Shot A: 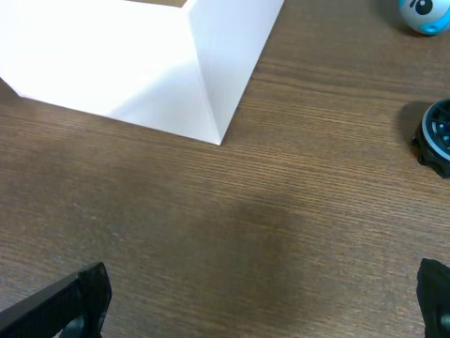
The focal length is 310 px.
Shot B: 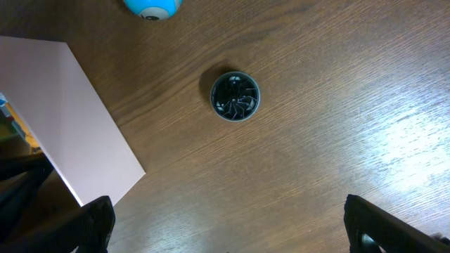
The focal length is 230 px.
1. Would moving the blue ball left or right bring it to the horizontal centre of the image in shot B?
right
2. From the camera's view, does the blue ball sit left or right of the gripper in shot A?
right
